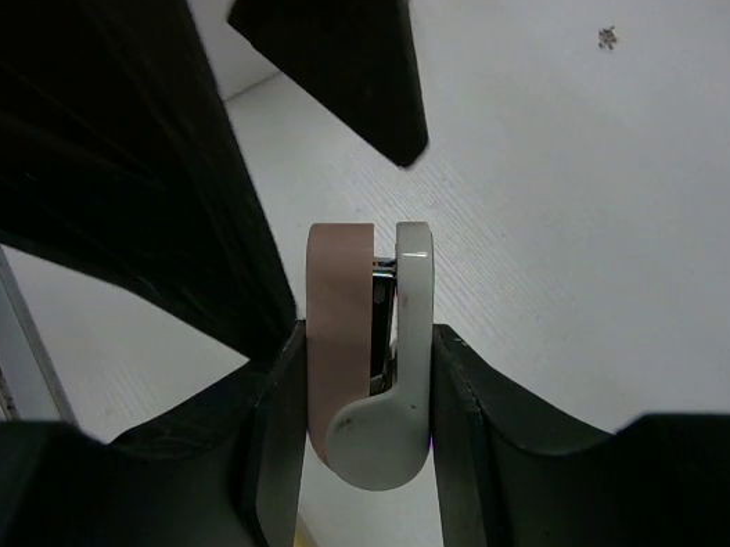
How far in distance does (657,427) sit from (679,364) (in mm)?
321

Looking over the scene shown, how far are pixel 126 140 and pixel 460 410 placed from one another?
0.065m

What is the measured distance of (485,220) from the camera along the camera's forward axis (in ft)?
1.133

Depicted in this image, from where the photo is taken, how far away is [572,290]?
1.073ft

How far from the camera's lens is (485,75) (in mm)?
383

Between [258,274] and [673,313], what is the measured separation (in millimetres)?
304

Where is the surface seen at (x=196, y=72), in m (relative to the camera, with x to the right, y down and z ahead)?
(-0.024, -0.028, 0.075)

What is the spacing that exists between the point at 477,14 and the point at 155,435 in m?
0.410

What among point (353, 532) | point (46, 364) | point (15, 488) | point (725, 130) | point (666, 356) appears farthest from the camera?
point (725, 130)

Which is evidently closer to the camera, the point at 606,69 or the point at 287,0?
the point at 287,0

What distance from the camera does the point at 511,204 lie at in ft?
1.143

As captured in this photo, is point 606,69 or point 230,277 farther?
point 606,69

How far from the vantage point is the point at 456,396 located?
94mm

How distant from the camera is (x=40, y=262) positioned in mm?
354

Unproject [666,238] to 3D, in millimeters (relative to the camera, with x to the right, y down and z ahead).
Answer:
(187, -22, 334)

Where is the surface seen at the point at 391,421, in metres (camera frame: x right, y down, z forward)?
(0.006, 0.035, 0.130)

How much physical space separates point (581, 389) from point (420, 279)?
0.223 metres

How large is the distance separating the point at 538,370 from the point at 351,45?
0.221 m

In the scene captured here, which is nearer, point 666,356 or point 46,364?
point 666,356

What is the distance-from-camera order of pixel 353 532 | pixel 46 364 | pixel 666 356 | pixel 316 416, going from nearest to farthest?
pixel 316 416 < pixel 353 532 < pixel 666 356 < pixel 46 364

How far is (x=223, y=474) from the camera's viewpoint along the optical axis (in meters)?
0.066

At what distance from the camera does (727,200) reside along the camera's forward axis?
341 mm

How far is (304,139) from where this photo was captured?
1.226ft
